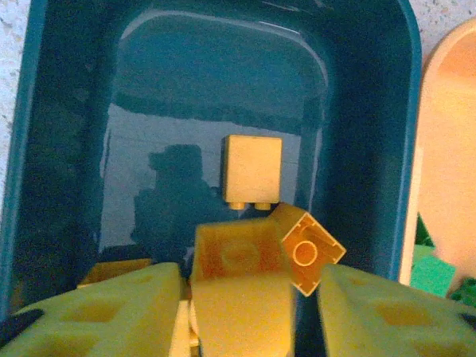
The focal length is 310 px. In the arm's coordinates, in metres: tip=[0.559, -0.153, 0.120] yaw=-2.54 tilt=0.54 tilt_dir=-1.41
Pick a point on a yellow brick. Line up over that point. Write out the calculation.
Yellow brick: at (241, 301)
Spot straight below the gripper: (238, 263)
Offset right in the image ~ 0.000 m
Offset up in the image ~ -0.012 m
Image right, in the arm's axes = (cos(yaw), sin(yaw)) = (cos(-2.54), sin(-2.54)) = (-0.824, -0.566)
Image up, in the arm's axes = (-sin(yaw), cos(yaw)) = (0.566, -0.824)
Move = offset right * image right + offset up * image up = 0.000 * (-0.824, -0.566) + (-0.012) * (0.566, -0.824) = (-0.007, 0.010) m
New position = tip + move = (0.559, -0.153) + (-0.007, 0.010) = (0.552, -0.143) m
Length of the move = sqrt((-0.007)**2 + 0.010**2) = 0.012 m
Lined up before moving (within 0.02 m)? 0.012 < 0.02, so yes
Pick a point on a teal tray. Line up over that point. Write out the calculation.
Teal tray: at (388, 94)
Spot straight below the gripper: (238, 263)
Offset right in the image ~ 0.082 m
Offset up in the image ~ 0.070 m
Image right, in the arm's axes = (cos(yaw), sin(yaw)) = (cos(-2.54), sin(-2.54)) = (-0.824, -0.566)
Image up, in the arm's axes = (-sin(yaw), cos(yaw)) = (0.566, -0.824)
Move = offset right * image right + offset up * image up = 0.082 * (-0.824, -0.566) + 0.070 * (0.566, -0.824) = (-0.028, -0.104) m
New position = tip + move = (0.559, -0.153) + (-0.028, -0.104) = (0.531, -0.257) m
Length of the move = sqrt((-0.028)**2 + (-0.104)**2) = 0.108 m
Lined up before moving (within 0.02 m)? 0.108 >= 0.02, so no
